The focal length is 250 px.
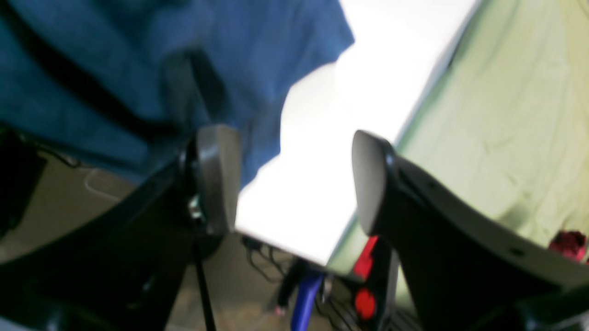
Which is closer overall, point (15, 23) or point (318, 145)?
point (15, 23)

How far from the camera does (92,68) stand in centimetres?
12.9

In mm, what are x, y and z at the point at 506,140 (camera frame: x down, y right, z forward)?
(-33, 274, 324)

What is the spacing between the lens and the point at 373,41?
0.661 ft

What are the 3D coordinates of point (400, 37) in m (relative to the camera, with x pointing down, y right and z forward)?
(-0.108, 0.089, 0.212)

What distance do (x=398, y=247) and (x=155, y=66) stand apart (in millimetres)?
149

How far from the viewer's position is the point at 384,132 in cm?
22.9

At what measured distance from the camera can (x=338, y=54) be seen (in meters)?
0.190

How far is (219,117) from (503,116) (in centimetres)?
33.8

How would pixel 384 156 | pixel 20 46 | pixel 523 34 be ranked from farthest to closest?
pixel 523 34 → pixel 20 46 → pixel 384 156

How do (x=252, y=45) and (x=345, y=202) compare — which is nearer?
(x=252, y=45)

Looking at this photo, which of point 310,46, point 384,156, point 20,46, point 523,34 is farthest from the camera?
point 523,34

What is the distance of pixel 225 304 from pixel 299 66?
1014mm

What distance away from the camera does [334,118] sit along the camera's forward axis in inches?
7.97

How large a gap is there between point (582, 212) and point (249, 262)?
0.940m

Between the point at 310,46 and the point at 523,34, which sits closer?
the point at 310,46

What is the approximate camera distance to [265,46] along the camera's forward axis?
166mm

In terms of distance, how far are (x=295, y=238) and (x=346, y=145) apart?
0.091 m

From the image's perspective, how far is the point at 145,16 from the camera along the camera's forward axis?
5.33 inches

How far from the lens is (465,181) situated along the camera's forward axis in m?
0.302

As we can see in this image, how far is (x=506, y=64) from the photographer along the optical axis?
281 mm

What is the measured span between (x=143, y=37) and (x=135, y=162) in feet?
0.231

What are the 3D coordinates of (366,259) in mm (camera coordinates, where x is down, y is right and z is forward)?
(92, 71, 249)
